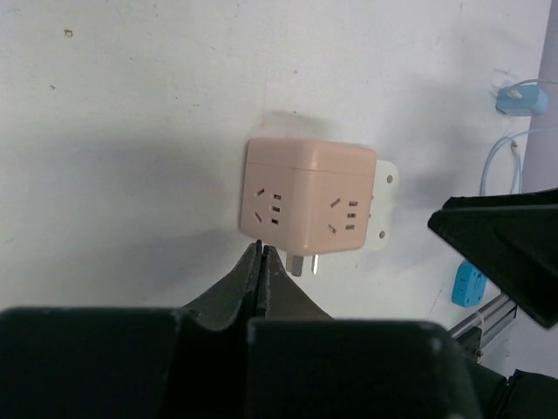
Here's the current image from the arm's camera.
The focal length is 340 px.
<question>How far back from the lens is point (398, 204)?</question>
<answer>Around 31.7 centimetres.</answer>
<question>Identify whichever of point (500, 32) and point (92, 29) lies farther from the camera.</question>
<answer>Point (500, 32).</answer>
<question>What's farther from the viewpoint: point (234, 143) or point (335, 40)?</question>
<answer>Point (335, 40).</answer>
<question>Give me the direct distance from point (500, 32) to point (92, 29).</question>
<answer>Around 43.9 centimetres.</answer>
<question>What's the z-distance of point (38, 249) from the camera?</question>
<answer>Around 14.5 centimetres.</answer>
